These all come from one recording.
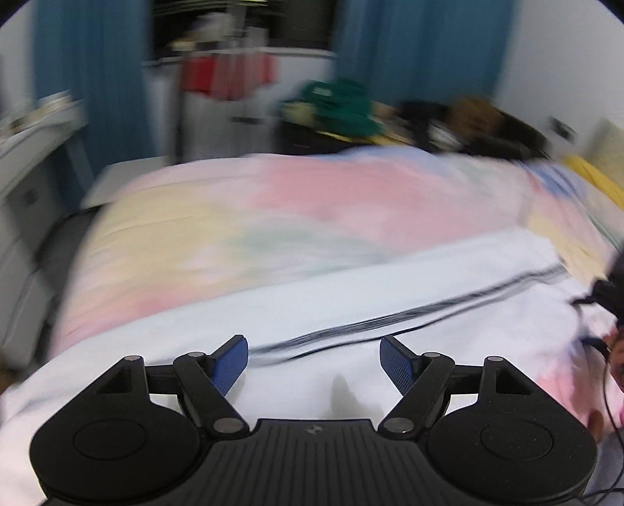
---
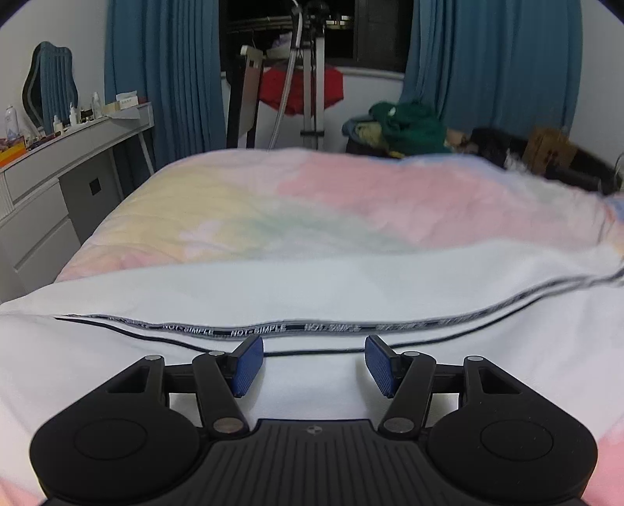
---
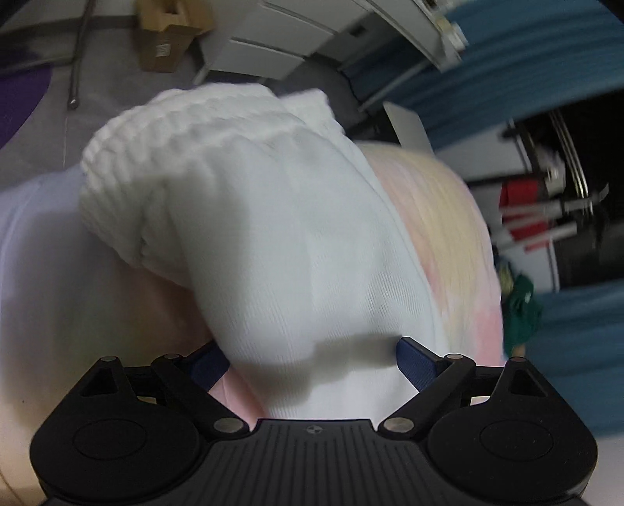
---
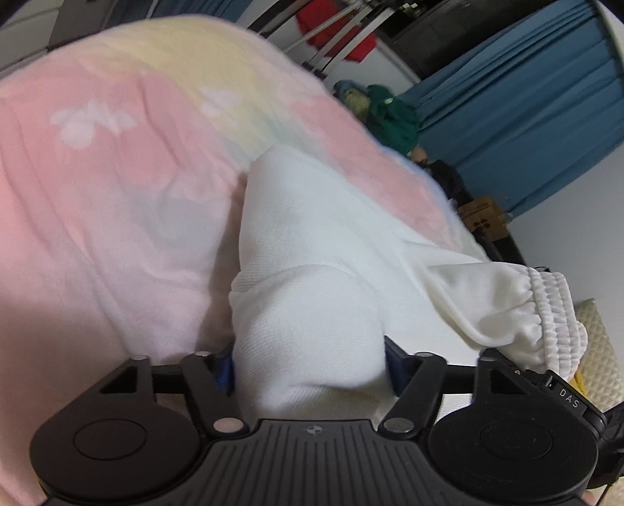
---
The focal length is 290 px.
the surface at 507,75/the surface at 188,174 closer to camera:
surface at 188,174
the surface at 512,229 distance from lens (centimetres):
202.7
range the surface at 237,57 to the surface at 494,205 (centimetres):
197.9
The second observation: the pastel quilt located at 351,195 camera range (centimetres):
46.4
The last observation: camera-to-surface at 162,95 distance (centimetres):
19.6
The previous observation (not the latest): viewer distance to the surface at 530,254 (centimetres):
146.2
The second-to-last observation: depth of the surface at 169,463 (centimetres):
4.5
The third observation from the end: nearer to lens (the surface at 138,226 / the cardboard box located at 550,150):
surface at 138,226
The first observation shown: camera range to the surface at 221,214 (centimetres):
48.7
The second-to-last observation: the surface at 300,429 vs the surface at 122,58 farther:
surface at 122,58
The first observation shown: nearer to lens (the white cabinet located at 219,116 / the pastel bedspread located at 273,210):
pastel bedspread
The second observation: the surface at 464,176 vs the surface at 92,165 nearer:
surface at 464,176
